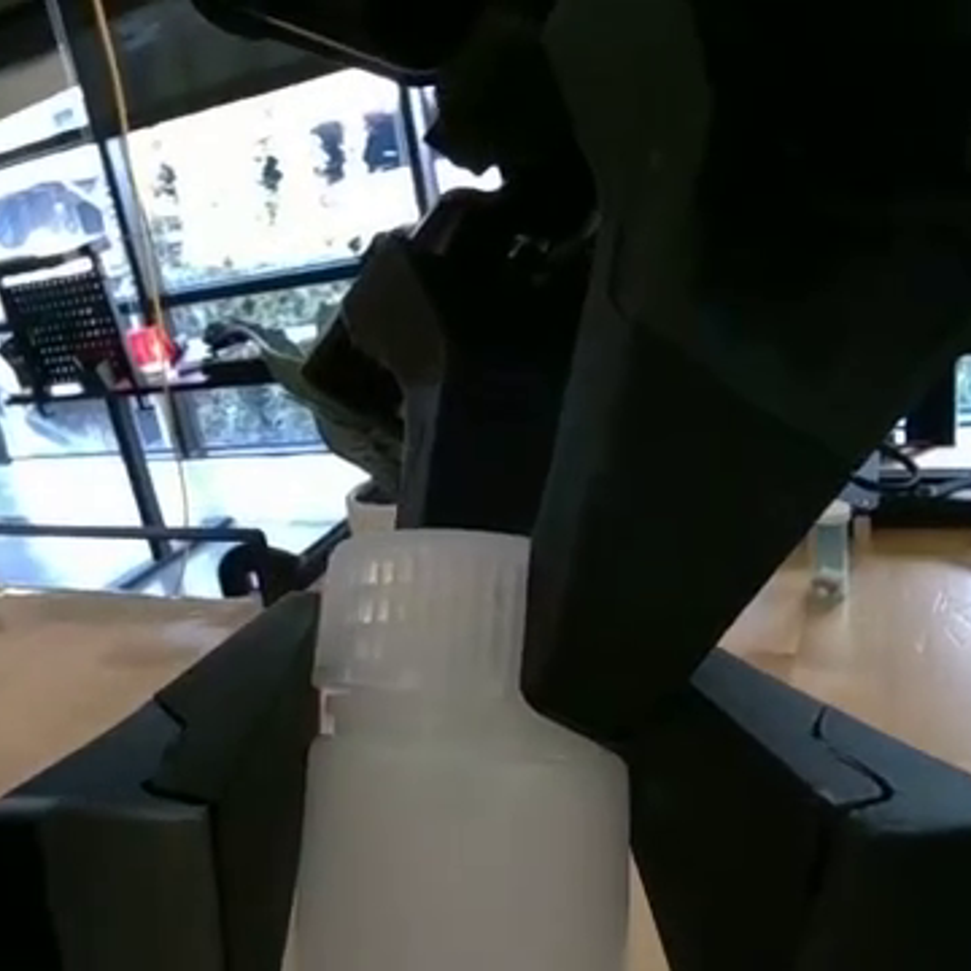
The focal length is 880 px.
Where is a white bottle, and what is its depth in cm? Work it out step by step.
Pixel: (462, 877)
Edge pixels: (314, 751), (605, 751)
Size in the image = 605 − 314 = 291 px
Physical size ≈ 2.8 cm
Depth = focal length × physical size ÷ size in the image = 880 × 2.8 ÷ 291 = 8.5 cm
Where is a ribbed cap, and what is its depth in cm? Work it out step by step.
Pixel: (424, 583)
Edge pixels: (326, 603), (525, 619)
Size in the image = √((525 − 326)² + (619 − 603)²) = 200 px
Physical size ≈ 2.0 cm
Depth = focal length × physical size ÷ size in the image = 880 × 2.0 ÷ 200 = 8.8 cm
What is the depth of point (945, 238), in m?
0.091
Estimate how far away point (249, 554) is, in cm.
74.6
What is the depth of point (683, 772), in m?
0.081
